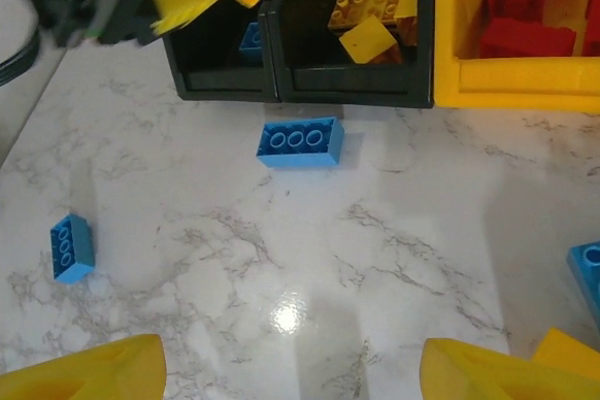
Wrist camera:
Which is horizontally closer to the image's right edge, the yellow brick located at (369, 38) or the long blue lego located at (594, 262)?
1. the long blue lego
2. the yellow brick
1.
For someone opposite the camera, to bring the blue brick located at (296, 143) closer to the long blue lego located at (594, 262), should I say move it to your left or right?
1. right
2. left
2.
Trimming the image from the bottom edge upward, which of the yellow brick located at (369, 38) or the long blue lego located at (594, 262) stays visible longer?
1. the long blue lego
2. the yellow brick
2.
